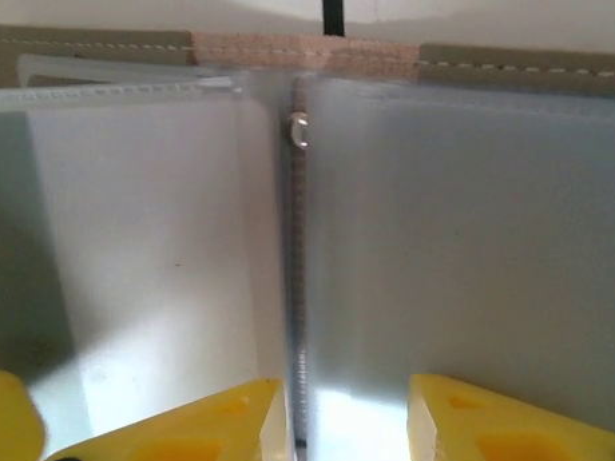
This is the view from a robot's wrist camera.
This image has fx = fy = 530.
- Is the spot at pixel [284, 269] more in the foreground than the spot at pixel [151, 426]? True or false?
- False.
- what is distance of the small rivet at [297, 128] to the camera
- 87 mm.
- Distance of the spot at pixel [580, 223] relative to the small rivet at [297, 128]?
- 45 mm.
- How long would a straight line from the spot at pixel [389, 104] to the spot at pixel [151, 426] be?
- 56 mm.
